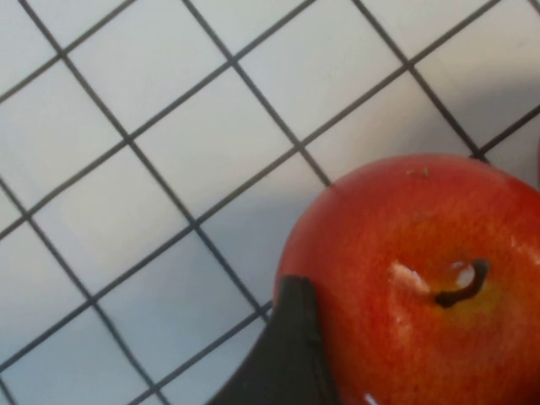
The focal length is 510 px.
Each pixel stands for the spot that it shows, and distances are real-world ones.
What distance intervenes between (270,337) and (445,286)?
35 mm

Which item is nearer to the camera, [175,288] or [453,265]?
[453,265]

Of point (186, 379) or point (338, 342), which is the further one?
point (186, 379)

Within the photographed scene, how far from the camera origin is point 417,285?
0.317ft

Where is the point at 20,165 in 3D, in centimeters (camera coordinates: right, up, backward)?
(-9.3, 1.7, -19.5)

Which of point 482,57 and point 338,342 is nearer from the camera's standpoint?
point 338,342

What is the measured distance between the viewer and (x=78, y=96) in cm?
19.3

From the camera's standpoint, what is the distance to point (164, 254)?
0.190 metres

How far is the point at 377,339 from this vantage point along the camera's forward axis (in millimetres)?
93

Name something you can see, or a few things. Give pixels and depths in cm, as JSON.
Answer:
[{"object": "stem", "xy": [467, 291], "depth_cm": 9.5}]

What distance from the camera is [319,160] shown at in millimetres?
185

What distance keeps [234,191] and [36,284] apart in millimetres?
83

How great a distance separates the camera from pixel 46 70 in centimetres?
19.4

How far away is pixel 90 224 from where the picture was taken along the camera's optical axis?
0.632ft

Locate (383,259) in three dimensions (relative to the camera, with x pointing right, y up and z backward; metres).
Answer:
(0.022, -0.010, -0.098)

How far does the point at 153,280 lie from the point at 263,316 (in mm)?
43

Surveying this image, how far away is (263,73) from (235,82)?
1.1cm

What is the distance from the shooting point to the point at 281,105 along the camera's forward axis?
0.612ft
